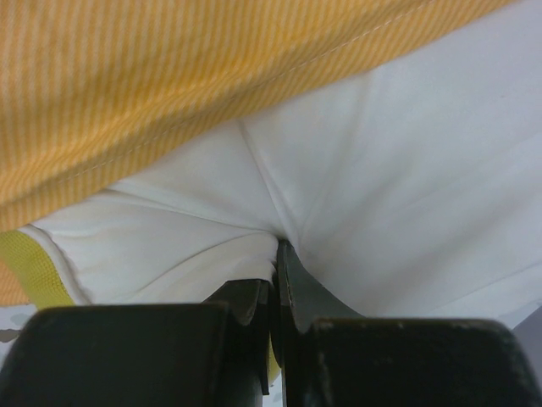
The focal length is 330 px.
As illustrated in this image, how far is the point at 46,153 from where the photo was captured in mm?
118

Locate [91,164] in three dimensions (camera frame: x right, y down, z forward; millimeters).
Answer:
(-67, -16, 119)

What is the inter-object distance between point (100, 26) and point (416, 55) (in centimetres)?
10.8

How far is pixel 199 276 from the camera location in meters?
0.138

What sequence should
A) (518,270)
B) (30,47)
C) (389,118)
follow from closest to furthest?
(30,47), (389,118), (518,270)

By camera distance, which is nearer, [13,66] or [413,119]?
[13,66]

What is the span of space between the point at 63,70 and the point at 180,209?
6.0cm

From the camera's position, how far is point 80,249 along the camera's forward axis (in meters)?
0.137

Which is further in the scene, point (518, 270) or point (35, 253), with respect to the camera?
point (518, 270)

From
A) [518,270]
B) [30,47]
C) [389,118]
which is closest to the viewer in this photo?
[30,47]

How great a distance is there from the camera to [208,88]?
0.112 m

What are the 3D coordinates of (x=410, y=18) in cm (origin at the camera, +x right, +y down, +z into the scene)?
(4.6, -6.6, 11.4)

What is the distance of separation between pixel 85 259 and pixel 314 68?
0.121m

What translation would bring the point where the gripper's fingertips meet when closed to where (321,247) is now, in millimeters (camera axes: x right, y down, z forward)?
(21, 0, 4)

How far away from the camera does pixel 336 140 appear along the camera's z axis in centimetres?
13.0

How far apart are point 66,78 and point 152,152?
35 mm

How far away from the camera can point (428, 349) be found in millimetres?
31

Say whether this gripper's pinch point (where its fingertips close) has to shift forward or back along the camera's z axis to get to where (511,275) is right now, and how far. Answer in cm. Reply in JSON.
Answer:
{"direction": "forward", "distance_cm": 3.4}

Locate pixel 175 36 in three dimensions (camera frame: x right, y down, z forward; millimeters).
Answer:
(-33, -55, 106)

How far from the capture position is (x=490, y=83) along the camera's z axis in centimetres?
13.2

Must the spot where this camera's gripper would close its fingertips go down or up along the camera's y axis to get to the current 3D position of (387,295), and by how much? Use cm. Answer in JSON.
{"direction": "down", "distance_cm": 2.7}

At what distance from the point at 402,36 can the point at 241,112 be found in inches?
2.50

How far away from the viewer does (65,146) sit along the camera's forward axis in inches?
4.63

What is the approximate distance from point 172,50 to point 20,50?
4.6 centimetres

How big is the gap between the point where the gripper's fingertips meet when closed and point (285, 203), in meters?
0.025

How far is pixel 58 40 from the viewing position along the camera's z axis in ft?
0.336
